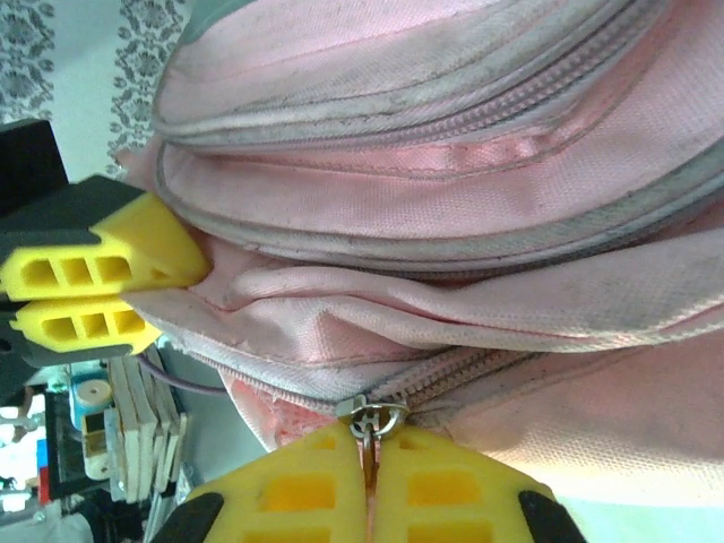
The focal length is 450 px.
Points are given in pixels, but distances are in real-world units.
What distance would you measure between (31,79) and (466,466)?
0.65 meters

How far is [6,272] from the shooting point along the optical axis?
14.5cm

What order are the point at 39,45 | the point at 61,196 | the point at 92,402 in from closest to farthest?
the point at 61,196 < the point at 39,45 < the point at 92,402

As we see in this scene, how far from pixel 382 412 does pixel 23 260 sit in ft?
0.44

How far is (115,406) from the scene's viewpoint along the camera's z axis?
651 millimetres

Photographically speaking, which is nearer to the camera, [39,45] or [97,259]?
[97,259]

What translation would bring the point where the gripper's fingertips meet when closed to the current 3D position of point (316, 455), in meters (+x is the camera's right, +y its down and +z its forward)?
(-0.008, -0.005, -0.019)

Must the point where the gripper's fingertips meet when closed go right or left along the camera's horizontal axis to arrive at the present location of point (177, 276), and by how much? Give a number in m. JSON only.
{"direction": "left", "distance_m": 0.063}

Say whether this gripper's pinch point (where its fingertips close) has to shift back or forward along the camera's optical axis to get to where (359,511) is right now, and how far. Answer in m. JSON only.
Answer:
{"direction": "back", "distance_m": 0.034}

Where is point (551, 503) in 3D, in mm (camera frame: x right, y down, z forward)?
(26, 32, 61)

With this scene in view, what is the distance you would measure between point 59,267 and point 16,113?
520mm

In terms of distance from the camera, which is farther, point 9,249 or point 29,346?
point 29,346

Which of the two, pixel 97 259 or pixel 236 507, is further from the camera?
pixel 97 259

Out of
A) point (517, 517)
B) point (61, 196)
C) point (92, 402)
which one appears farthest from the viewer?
point (92, 402)

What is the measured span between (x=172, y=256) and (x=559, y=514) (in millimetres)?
134

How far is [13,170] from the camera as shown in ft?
0.55

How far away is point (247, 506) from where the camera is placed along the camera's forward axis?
6.0 cm

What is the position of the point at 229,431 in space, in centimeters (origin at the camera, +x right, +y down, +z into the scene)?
(-16.2, 18.8, 53.8)

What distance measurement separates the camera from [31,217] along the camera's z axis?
14.9 centimetres

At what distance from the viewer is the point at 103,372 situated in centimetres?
72.1

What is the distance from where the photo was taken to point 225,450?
54.9cm

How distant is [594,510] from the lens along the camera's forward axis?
0.634ft

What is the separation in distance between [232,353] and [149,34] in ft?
1.95

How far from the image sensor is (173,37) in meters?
0.57

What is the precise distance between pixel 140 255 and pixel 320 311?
0.08 m

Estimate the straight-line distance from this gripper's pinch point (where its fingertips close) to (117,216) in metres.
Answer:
0.12

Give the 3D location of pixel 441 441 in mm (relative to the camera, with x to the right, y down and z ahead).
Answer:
(14, 30, 80)
